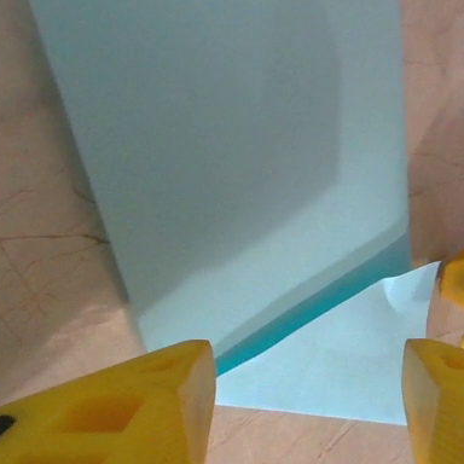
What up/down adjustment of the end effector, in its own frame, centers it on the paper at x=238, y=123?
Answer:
It's 3.2 cm up.
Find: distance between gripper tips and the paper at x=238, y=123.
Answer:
It measures 6.2 cm.
